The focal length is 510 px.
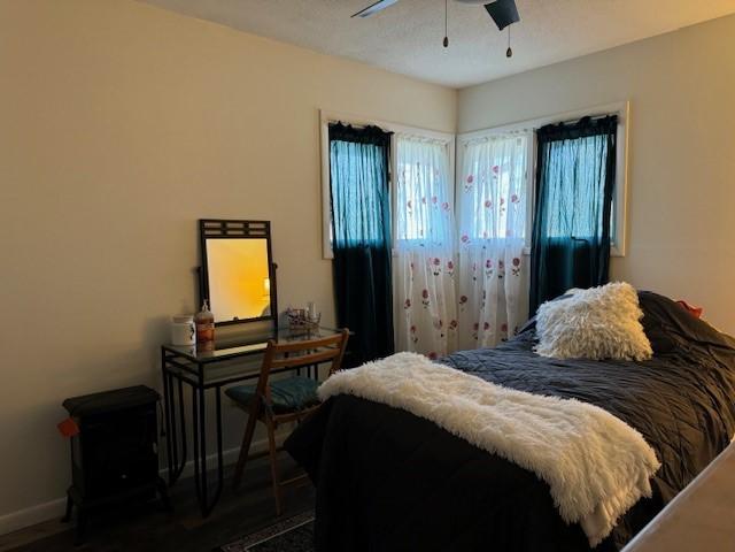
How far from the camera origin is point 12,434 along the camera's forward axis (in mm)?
2375

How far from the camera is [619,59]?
3291mm

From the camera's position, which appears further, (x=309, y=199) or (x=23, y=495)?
(x=309, y=199)

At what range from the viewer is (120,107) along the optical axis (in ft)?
8.58

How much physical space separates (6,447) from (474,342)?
10.4ft

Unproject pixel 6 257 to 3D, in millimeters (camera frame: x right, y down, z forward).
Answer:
(-1648, -86, 2316)

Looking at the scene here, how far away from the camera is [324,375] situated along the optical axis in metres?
3.56

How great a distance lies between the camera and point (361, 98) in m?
3.63

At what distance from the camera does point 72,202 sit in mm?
2490

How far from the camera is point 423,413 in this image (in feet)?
5.82

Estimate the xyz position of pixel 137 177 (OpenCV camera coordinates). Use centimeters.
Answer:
(-122, -52, 268)

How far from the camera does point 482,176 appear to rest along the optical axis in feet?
13.4

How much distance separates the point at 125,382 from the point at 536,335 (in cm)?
233

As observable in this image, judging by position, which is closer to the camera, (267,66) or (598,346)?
(598,346)

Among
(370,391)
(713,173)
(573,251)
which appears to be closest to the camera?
(370,391)

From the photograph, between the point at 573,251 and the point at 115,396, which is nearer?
the point at 115,396

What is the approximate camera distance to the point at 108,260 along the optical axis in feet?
8.55

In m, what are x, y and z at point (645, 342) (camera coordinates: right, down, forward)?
(1.46, 0.35, 2.67)

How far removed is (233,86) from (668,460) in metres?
2.84

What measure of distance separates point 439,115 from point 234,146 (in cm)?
187

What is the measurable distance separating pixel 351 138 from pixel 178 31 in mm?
1271

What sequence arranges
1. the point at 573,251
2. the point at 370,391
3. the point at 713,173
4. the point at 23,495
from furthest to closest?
the point at 573,251
the point at 713,173
the point at 23,495
the point at 370,391

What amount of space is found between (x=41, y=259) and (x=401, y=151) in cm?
251
